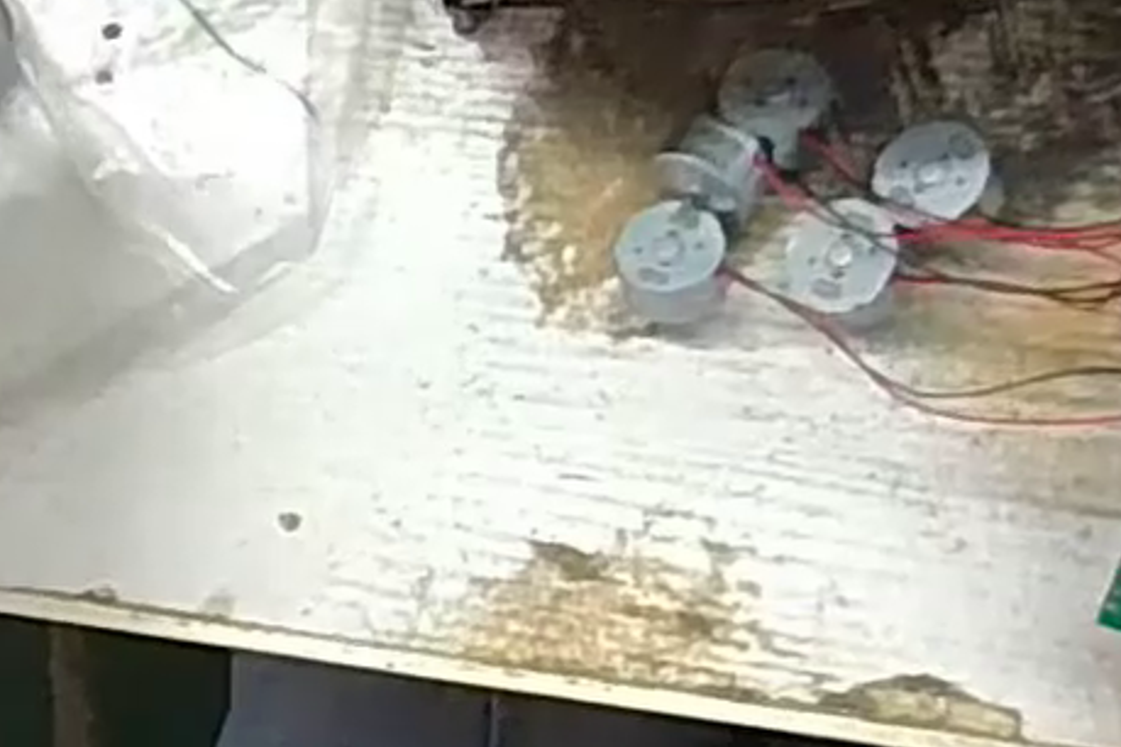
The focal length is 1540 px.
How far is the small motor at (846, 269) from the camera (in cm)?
32.9
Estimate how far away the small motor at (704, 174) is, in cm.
33.2
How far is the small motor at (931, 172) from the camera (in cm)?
32.6
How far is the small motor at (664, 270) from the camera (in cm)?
33.4
